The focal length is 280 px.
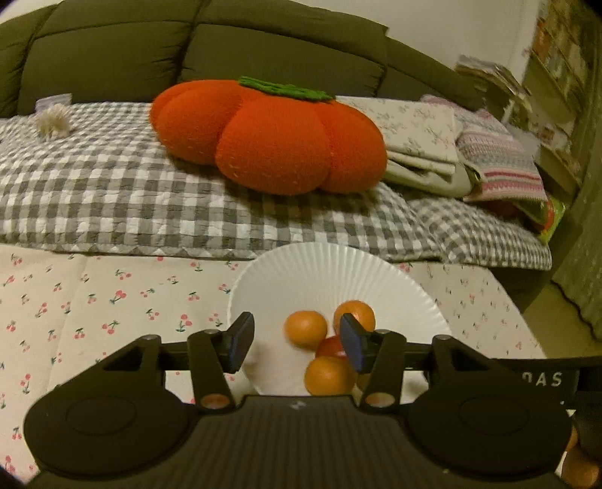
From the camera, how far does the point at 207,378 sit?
7.1 cm

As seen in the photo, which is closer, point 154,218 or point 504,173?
point 154,218

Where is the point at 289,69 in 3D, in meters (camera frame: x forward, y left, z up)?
(0.665, 0.021, 0.514)

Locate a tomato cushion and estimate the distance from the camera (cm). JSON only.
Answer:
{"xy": [263, 139], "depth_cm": 27.4}

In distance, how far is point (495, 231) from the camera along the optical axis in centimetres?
51.0

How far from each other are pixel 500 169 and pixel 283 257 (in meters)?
0.597

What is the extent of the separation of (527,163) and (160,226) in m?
0.851

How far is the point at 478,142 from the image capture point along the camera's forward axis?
548 mm

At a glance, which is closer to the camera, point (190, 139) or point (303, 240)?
point (190, 139)

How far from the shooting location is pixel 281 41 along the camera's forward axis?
2.078 feet

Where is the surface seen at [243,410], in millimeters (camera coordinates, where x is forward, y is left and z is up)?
(56, 12, -36)

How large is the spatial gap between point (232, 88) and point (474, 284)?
1.517ft

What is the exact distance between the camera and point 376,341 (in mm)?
105

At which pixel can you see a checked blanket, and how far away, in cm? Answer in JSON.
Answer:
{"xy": [113, 188], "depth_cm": 26.4}

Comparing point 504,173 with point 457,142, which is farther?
point 457,142

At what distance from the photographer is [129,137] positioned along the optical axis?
0.356 metres

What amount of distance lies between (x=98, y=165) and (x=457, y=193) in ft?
2.176

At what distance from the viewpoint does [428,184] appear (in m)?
0.525

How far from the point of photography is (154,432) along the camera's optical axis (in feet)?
0.147
